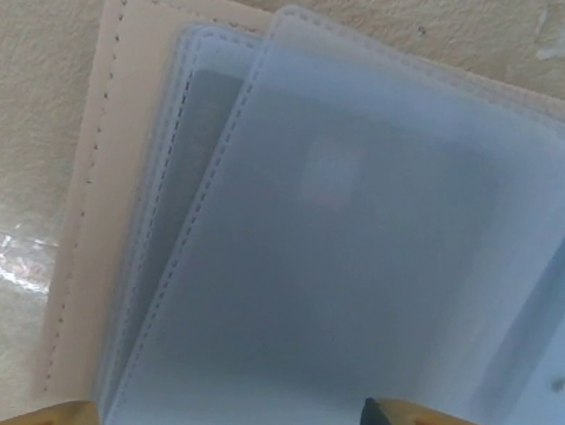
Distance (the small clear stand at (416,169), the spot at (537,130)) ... no small clear stand in this image
